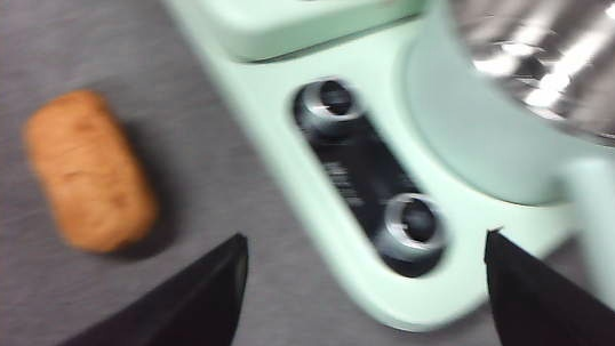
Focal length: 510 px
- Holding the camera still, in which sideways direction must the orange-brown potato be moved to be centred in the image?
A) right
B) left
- A)
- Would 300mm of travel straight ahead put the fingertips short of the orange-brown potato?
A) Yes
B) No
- B)
